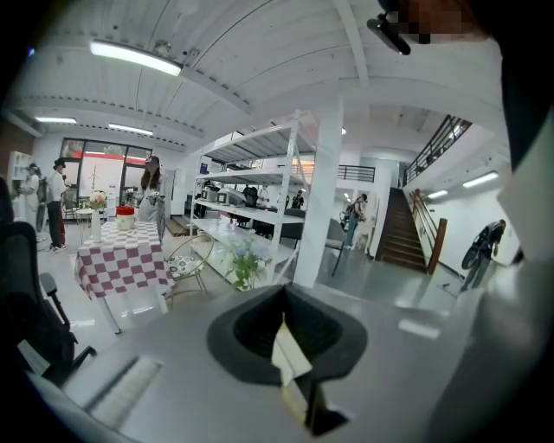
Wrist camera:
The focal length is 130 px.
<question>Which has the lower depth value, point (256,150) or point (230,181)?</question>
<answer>point (256,150)</answer>
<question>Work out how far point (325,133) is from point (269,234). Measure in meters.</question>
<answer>1.84 m</answer>
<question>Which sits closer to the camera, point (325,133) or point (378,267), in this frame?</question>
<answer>point (325,133)</answer>
